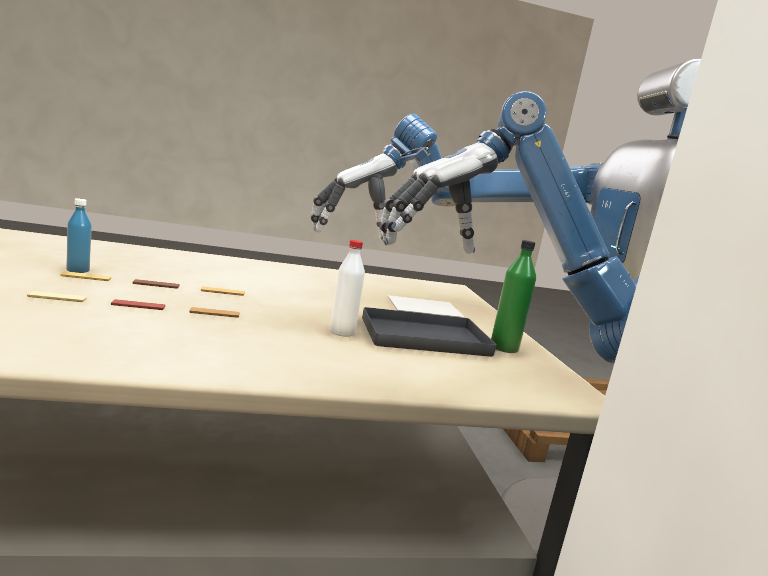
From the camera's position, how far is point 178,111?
6.800m

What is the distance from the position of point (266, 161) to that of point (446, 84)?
264.2 cm

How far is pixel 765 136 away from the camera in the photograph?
0.356 m

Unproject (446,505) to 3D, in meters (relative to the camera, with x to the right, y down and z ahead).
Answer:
(0.170, 0.591, 1.465)

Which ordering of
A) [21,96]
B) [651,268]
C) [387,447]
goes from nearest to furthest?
[651,268] → [387,447] → [21,96]

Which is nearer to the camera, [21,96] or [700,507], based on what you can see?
[700,507]

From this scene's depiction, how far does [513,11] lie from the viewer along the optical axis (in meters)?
7.223

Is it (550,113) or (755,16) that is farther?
(550,113)

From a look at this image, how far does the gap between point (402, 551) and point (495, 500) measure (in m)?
0.377

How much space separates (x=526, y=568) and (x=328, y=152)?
257.67 inches

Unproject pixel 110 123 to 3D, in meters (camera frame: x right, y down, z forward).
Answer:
(-3.395, -2.042, 6.696)

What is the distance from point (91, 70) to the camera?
21.356 ft

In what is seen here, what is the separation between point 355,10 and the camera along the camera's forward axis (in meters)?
6.867

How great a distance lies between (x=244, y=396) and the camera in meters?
0.986

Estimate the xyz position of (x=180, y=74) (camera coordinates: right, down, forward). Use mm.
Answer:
(-2526, -2650, 6695)

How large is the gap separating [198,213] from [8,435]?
19.901 ft

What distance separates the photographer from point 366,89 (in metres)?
7.142

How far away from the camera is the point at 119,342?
1094 millimetres

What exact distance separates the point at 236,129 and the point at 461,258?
3.609 metres

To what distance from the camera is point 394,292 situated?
189.0 centimetres

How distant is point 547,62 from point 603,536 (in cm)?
804.6

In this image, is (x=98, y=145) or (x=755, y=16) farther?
(x=98, y=145)

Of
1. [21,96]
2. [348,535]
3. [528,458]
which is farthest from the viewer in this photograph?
[21,96]
